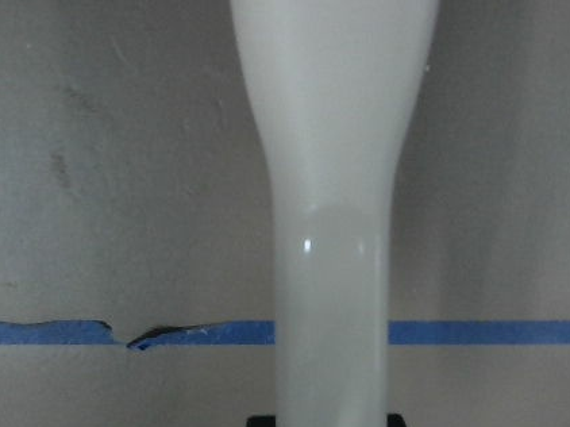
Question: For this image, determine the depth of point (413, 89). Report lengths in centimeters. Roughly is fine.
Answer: 12 centimeters

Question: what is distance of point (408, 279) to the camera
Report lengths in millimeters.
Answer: 204 millimeters

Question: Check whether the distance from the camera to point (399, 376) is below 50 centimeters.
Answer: yep

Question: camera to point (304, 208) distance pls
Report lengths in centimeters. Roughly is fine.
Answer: 12 centimeters

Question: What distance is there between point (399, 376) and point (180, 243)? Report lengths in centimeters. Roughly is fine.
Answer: 9 centimeters

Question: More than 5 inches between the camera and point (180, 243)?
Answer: yep

